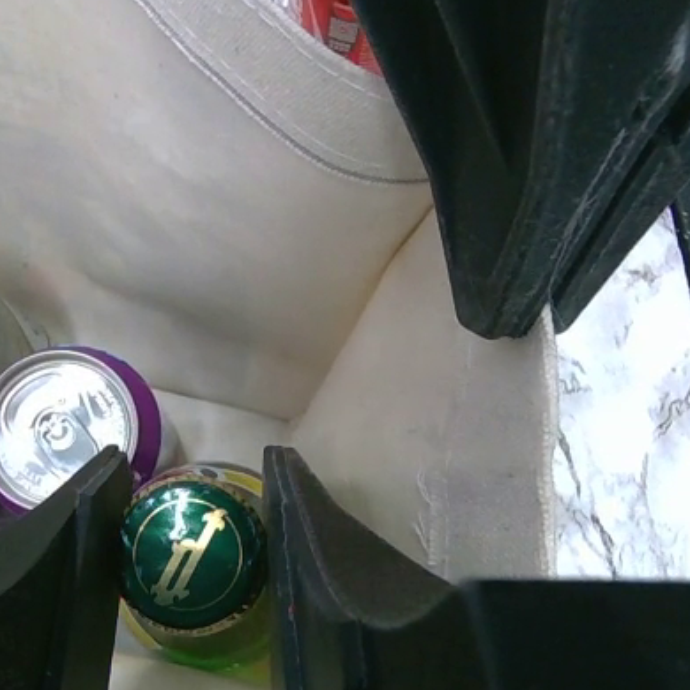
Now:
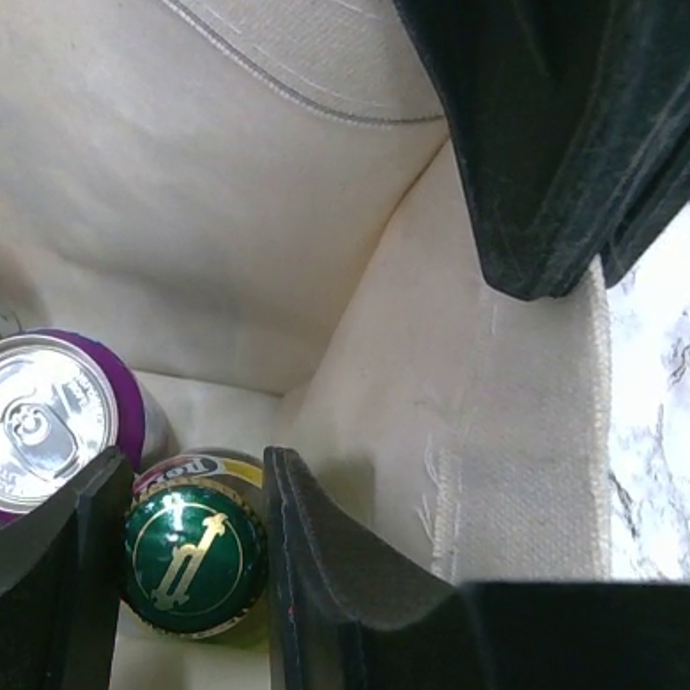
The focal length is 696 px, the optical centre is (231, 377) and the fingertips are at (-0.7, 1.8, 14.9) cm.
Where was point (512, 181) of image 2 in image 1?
[478, 239]
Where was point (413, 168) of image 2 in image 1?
[408, 222]
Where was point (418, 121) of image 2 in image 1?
[411, 182]
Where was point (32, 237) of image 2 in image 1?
[65, 260]
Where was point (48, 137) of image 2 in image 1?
[90, 173]
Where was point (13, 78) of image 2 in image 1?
[60, 119]
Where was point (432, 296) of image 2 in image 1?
[421, 334]
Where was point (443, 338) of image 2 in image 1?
[425, 376]
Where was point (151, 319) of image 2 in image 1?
[170, 342]
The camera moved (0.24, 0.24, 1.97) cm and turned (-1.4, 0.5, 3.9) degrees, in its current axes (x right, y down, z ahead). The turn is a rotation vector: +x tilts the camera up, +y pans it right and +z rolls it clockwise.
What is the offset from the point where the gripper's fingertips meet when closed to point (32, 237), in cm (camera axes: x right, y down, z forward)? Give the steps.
In image 1: (65, 260)
Lens distortion: small
Without the rotation = (65, 260) rotated by (1.4, -0.5, -3.9) degrees = (50, 254)
Shift in x = 50 − 32 = 18 px
Pixels from centre = 50 − 231 = -181 px
Depth = (focal length × move right − pixels from centre × move ahead) ÷ shift = (696 × 0.24 − (-181) × 1.97) ÷ 18 = (167.04 − (-356.57)) ÷ 18 = 523.61 ÷ 18 = 29.1 cm
Right of the camera = (x − centre x) × depth ÷ focal length = (32 − 231) × 29.1 ÷ 696 = -8.3 cm
Down from the camera = (y − centre y) × depth ÷ focal length = (237 − 377) × 29.1 ÷ 696 = -5.9 cm
From the fingertips = (right, down, depth) − fingertips = (-8.3, -5.9, 29.1) − (-0.7, 1.8, 14.9) = (-7.6, -7.7, 14.2) cm
Between the fingers? no
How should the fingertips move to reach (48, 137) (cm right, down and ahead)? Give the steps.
In image 1: (90, 173)
Lens distortion: small
Without the rotation = (90, 173) rotated by (1.4, -0.5, -3.9) degrees = (68, 164)
Shift in y = 164 − 137 = 27 px
Pixels from centre = 164 − 377 = -213 px
Depth = (focal length × move down − pixels from centre × move ahead) ÷ shift = (696 × 0.24 − (-213) × 1.97) ÷ 27 = (167.04 − (-419.61)) ÷ 27 = 586.65 ÷ 27 = 21.7 cm
Right of the camera = (x − centre x) × depth ÷ focal length = (48 − 231) × 21.7 ÷ 696 = -5.7 cm
Down from the camera = (y − centre y) × depth ÷ focal length = (137 − 377) × 21.7 ÷ 696 = -7.5 cm
From the fingertips = (right, down, depth) − fingertips = (-5.7, -7.5, 21.7) − (-0.7, 1.8, 14.9) = (-5.0, -9.3, 6.8) cm
Between the fingers? no
